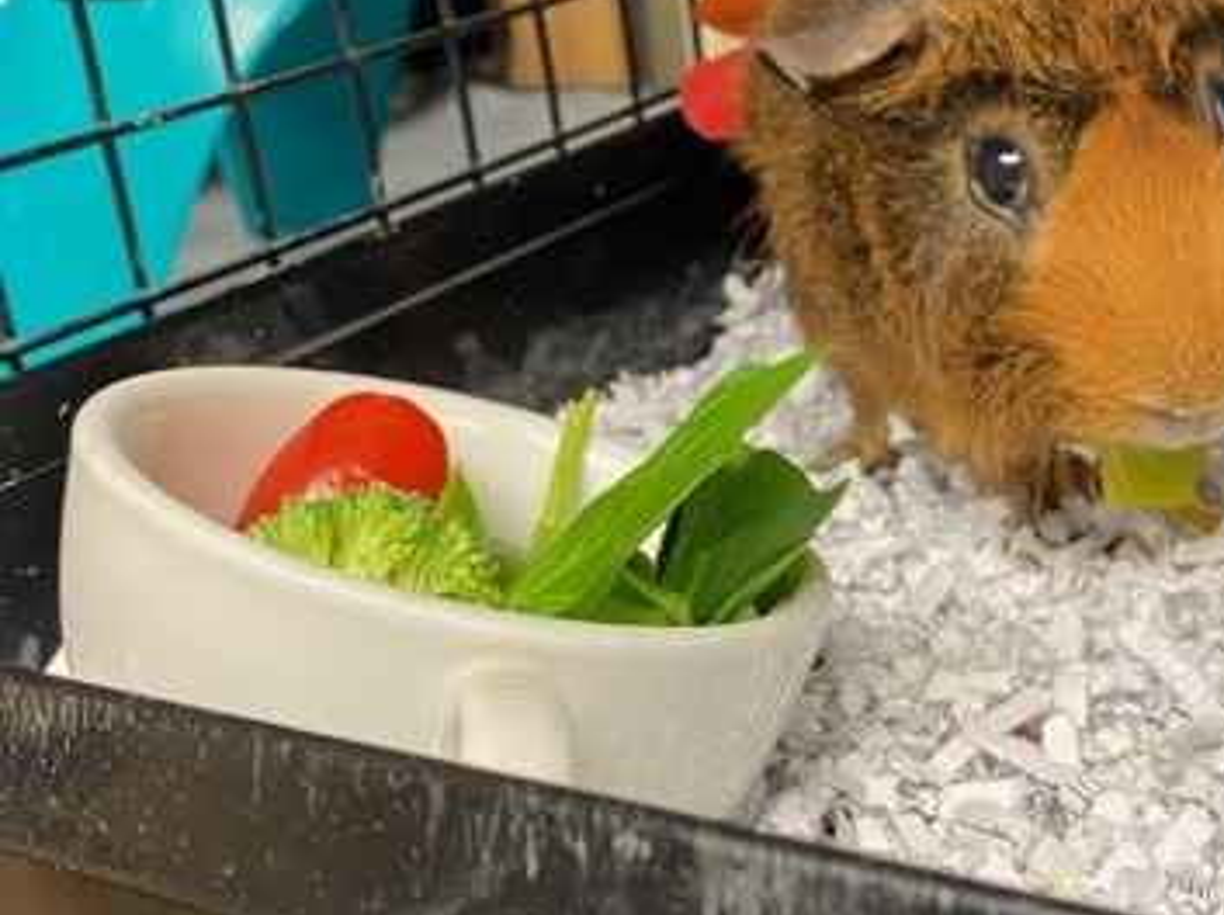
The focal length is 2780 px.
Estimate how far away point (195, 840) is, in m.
0.316
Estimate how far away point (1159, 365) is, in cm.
41.9
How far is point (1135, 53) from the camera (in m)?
0.444
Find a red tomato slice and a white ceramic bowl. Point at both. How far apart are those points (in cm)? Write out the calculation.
Red tomato slice: pixel (351, 452), depth: about 42.8 cm
White ceramic bowl: pixel (383, 635), depth: about 36.5 cm
Offset across the image: about 2.6 cm
Depth offset = 42.8 - 36.5 = 6.3 cm
Total distance = sqrt(offset across the image^2 + depth offset^2) = sqrt(2.6^2 + 6.3^2) = 6.8 cm
